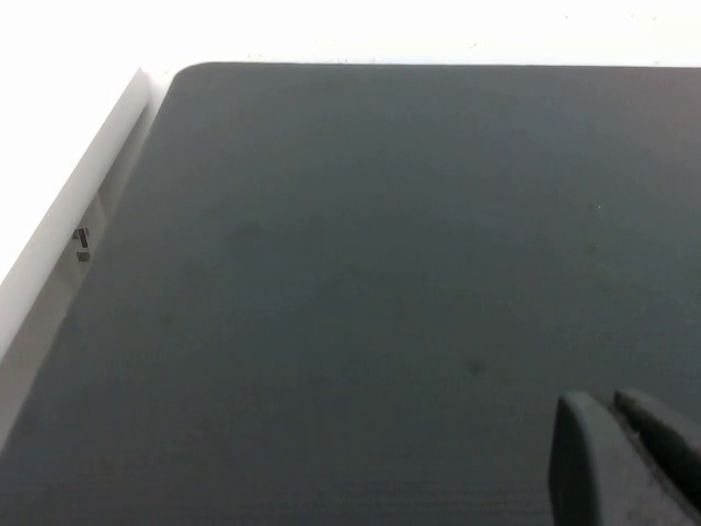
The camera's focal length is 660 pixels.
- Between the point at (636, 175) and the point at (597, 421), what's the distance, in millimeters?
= 396
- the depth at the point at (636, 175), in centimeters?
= 45.2
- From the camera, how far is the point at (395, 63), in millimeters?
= 592
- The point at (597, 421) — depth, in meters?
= 0.100
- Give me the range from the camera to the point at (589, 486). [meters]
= 0.082
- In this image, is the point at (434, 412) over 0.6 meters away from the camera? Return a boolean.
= false
